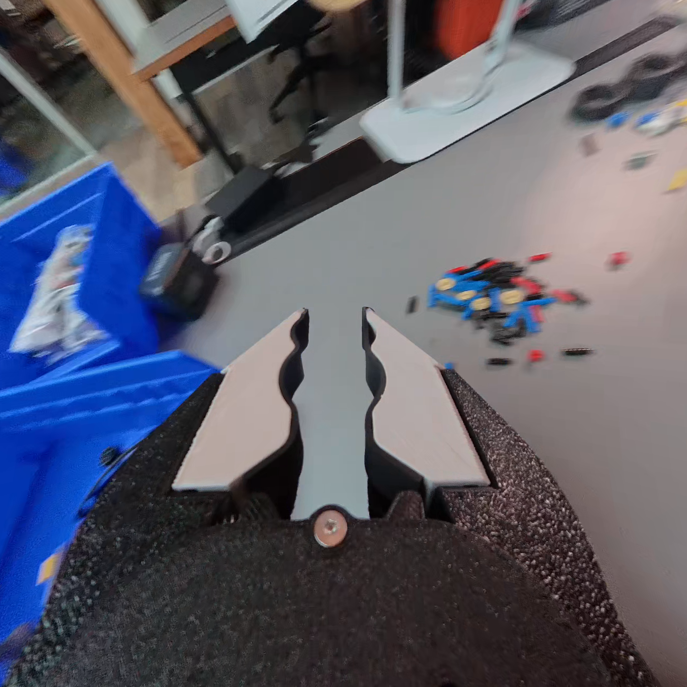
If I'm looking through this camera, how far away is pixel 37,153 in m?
3.40
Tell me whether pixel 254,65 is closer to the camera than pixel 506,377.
no
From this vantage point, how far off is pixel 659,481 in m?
0.17
